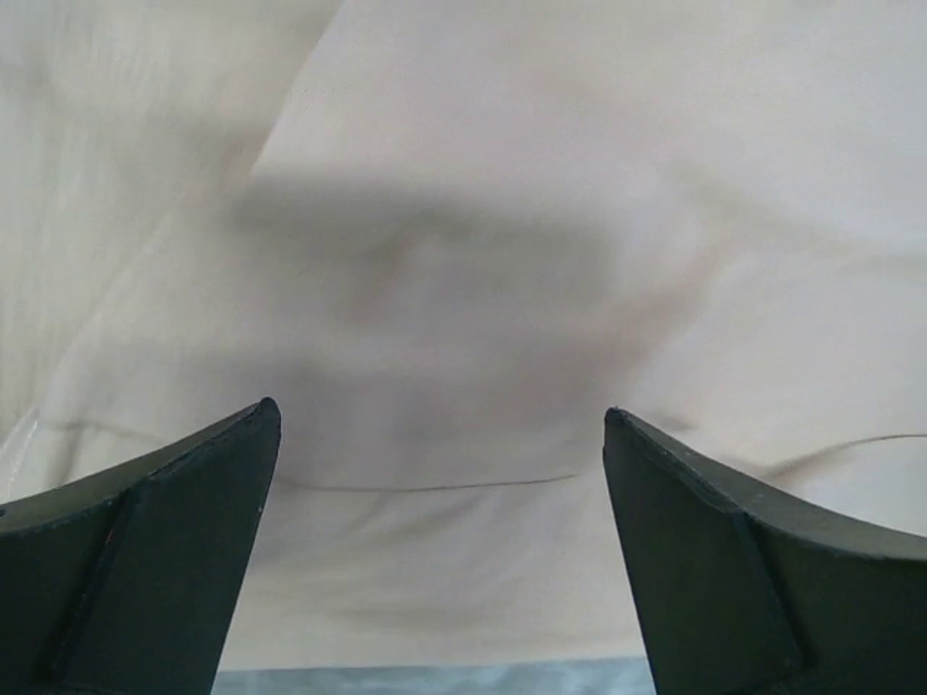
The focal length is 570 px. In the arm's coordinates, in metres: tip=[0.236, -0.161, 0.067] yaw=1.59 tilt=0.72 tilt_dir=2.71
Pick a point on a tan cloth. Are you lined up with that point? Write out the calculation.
Tan cloth: at (516, 217)
Where the gripper would land if it went straight down: (390, 366)
Error right in the picture: about 0.045 m
Error up in the picture: about 0.051 m
Picture right, in the arm's axes = (cos(yaw), sin(yaw)) = (cos(1.59), sin(1.59)) = (-0.019, 1.000)
Picture up, in the arm's axes = (-sin(yaw), cos(yaw)) = (-1.000, -0.019)
Move = error right * picture right + error up * picture up = 0.045 * (-0.019, 1.000) + 0.051 * (-1.000, -0.019) = (-0.052, 0.044) m
Goal = tip + move = (0.236, -0.161) + (-0.052, 0.044) = (0.184, -0.117) m
Distance to move = sqrt((-0.052)^2 + 0.044^2) = 0.068 m
Lined up (within 0.02 m)? 0.068 >= 0.02, so no
